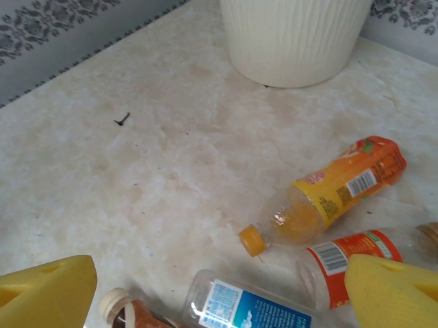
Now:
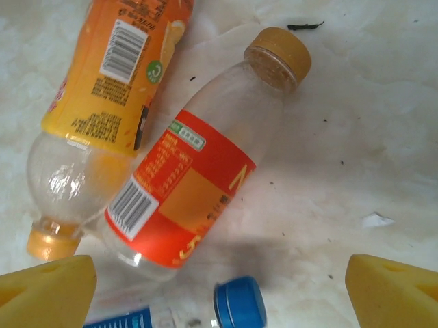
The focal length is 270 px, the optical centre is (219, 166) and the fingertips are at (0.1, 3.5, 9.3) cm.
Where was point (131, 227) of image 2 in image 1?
[330, 269]
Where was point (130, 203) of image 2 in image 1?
[334, 257]
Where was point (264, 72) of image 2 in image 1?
[424, 245]
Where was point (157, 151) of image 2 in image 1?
[357, 242]
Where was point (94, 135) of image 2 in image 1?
[325, 210]
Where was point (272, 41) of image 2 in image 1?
out of view
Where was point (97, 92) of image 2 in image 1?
[339, 192]
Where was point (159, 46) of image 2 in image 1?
[375, 190]
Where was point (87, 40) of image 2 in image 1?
[346, 166]
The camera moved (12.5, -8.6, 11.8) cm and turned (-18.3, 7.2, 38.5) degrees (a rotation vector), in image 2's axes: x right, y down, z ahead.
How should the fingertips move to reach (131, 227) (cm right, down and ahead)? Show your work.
Match in image 1: (330, 269)
Lens distortion: small
Without the rotation = (330, 269) rotated by (18.3, -7.2, -38.5) degrees = (302, 109)
Parallax in x = 302 - 131 = 171 px
Pixels from centre = 302 - 219 = 83 px
Depth = (focal length × move right - pixels from centre × move ahead) / parallax = (270 × 12.5 - 83 × 11.8) / 171 = (3375 - 979.4) / 171 = 2395.6 / 171 = 14.0 cm
Right of the camera = (x - centre x) × depth / focal length = (131 - 219) × 14.0 / 270 = -4.6 cm
Down from the camera = (y - centre y) × depth / focal length = (227 - 166) × 14.0 / 270 = 3.2 cm
From the fingertips = (right, down, depth) - fingertips = (-4.6, 3.2, 14.0) - (0.1, 3.5, 9.3) = (-4.7, -0.3, 4.7) cm
Would closing now pinch that exact spot? no
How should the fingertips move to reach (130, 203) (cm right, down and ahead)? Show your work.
Match in image 1: (334, 257)
Lens distortion: small
Without the rotation = (334, 257) rotated by (18.3, -7.2, -38.5) degrees = (299, 97)
Parallax in x = 299 - 130 = 169 px
Pixels from centre = 299 - 219 = 80 px
Depth = (focal length × move right - pixels from centre × move ahead) / parallax = (270 × 12.5 - 80 × 11.8) / 169 = (3375 - 944) / 169 = 2431 / 169 = 14.4 cm
Right of the camera = (x - centre x) × depth / focal length = (130 - 219) × 14.4 / 270 = -4.7 cm
Down from the camera = (y - centre y) × depth / focal length = (203 - 166) × 14.4 / 270 = 2.0 cm
From the fingertips = (right, down, depth) - fingertips = (-4.7, 2.0, 14.4) - (0.1, 3.5, 9.3) = (-4.8, -1.5, 5.1) cm
Would closing now pinch that exact spot? no
